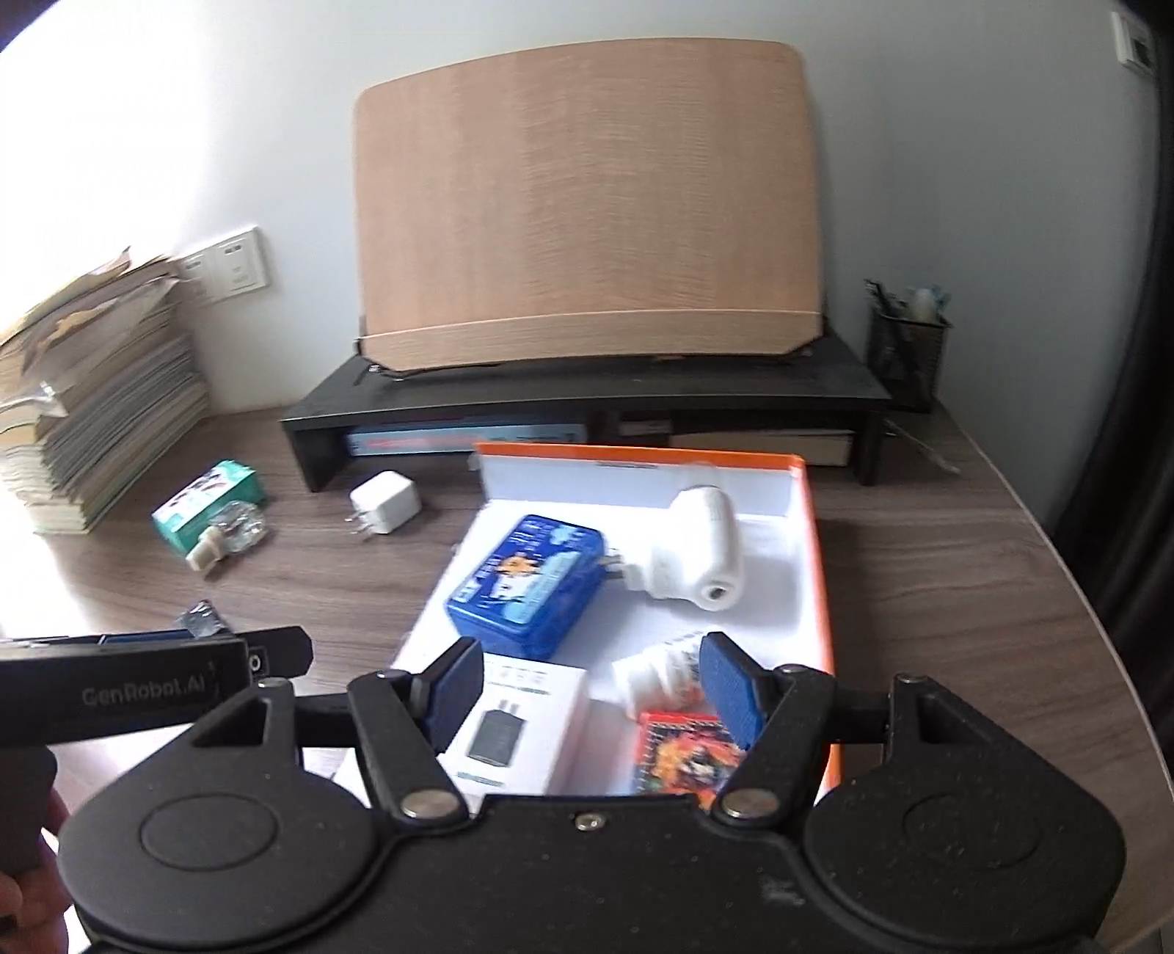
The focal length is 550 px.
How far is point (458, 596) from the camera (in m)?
0.292
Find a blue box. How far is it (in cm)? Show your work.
Pixel: (532, 588)
Edges: (489, 555), (578, 616)
Apparent size = sqrt((578 - 489)^2 + (616 - 555)^2) = 108 px
Physical size ≈ 6.2 cm
Distance from the camera = focal length * physical size / apparent size = 550 * 6.2 / 108 = 31.6 cm
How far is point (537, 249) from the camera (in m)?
0.402
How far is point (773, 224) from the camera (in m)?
0.369
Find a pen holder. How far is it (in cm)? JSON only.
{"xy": [907, 349], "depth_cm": 45.4}
